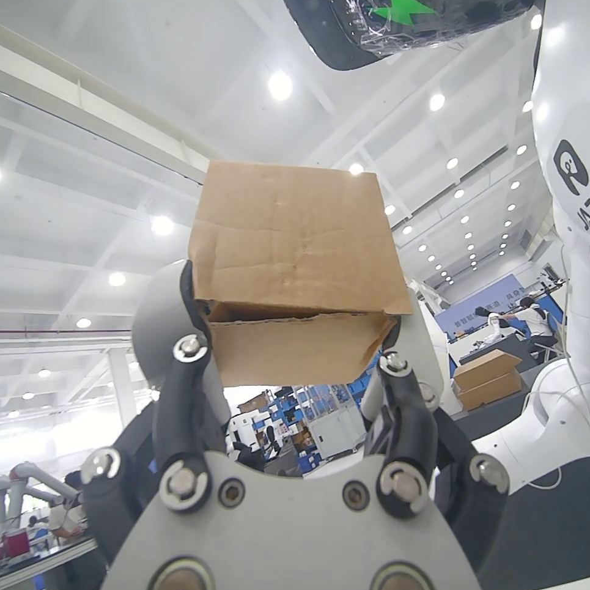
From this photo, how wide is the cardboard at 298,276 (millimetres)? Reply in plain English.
That'd be about 77 millimetres.
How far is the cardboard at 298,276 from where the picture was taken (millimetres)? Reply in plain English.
It's about 106 millimetres away.
